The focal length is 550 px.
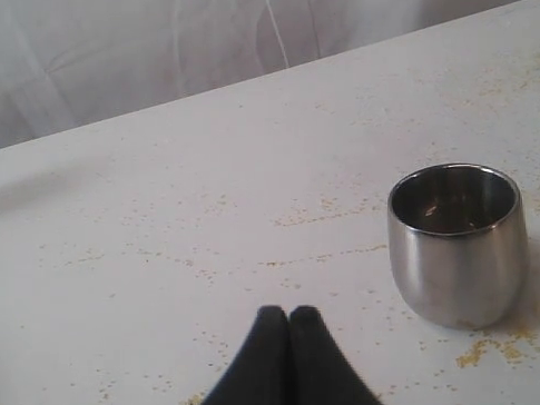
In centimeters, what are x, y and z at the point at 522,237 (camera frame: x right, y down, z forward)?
(13.2, 1.8, 28.6)

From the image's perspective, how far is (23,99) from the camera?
794 mm

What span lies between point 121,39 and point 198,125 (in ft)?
0.721

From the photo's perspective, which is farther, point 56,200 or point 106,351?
point 56,200

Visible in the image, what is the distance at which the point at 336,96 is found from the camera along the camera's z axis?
24.02 inches

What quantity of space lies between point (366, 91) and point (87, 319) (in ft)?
1.227

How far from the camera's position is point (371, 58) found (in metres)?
0.679

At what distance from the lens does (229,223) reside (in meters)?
0.453

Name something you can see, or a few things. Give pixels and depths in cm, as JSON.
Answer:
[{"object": "cup", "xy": [459, 243], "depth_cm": 27.0}]

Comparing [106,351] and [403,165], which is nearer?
[106,351]

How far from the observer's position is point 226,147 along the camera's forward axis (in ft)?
1.875

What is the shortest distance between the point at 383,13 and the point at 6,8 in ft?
1.657

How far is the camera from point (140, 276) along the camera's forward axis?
1.391 ft

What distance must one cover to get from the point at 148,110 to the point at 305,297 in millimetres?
444

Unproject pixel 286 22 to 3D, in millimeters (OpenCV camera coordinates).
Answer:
(23, -251, 766)

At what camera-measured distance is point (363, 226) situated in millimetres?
406

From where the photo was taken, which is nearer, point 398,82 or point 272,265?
point 272,265

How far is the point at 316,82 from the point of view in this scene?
0.659 metres
